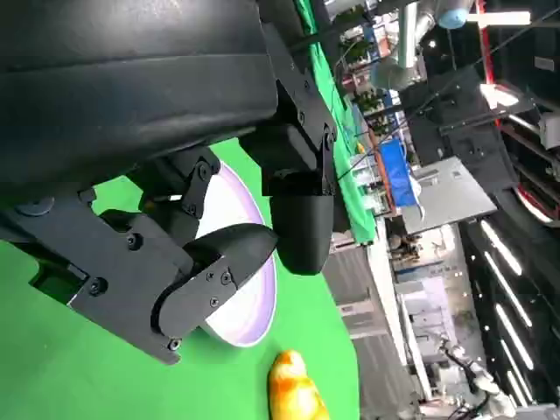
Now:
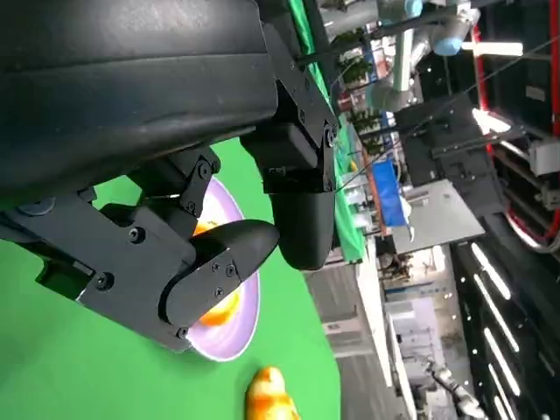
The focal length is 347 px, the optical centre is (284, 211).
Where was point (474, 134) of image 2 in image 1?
[482, 109]
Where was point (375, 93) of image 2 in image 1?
[379, 72]
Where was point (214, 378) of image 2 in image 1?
[238, 362]
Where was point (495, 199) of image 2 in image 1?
[505, 175]
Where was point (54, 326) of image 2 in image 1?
[83, 318]
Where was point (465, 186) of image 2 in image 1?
[474, 163]
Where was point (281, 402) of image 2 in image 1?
[303, 384]
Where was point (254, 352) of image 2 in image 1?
[274, 335]
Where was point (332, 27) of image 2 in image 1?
[332, 6]
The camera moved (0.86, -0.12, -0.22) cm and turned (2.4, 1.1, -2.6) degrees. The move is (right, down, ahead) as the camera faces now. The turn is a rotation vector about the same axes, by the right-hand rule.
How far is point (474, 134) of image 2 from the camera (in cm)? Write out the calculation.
Match in image 1: (482, 109)
Lens distortion: small
With the camera's turn undone = (482, 109) rotated by (-2.4, -1.1, 2.6) degrees = (475, 134)
Shift in x = 475 − 474 = 1 px, too small to triangulate
Estimated depth ≈ 220.8 cm
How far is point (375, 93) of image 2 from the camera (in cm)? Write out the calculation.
Match in image 1: (379, 72)
Lens distortion: small
With the camera's turn undone = (379, 72) rotated by (-2.4, -1.1, 2.6) degrees = (376, 93)
Shift in x = 376 − 375 = 1 px, too small to triangulate
Estimated depth ≈ 150.6 cm
